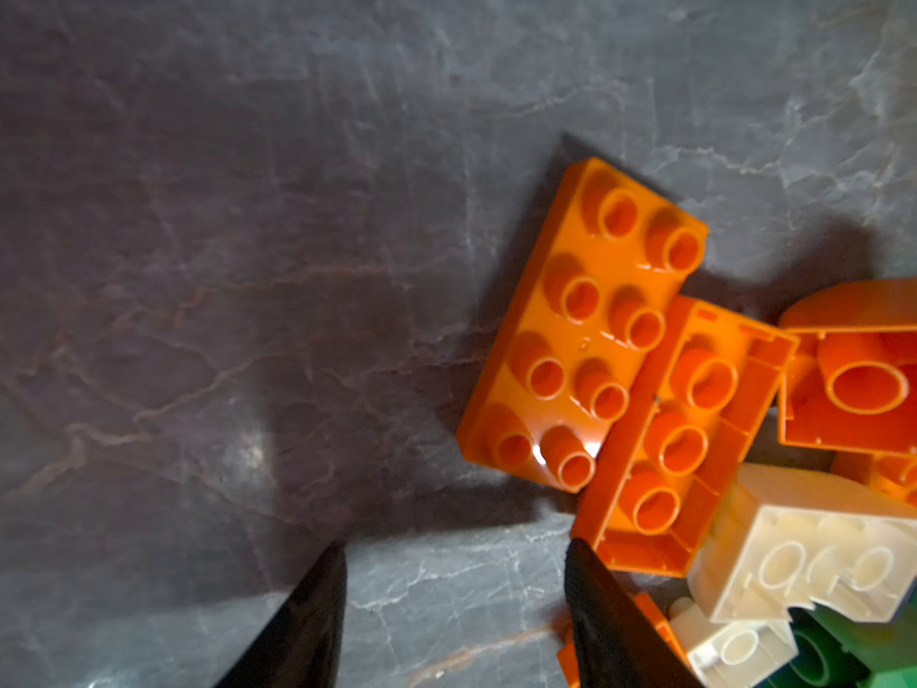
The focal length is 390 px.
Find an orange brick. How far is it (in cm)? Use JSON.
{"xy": [619, 247], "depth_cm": 7.9}
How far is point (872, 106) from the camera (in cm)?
9.2
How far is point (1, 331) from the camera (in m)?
0.07
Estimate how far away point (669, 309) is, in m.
0.09
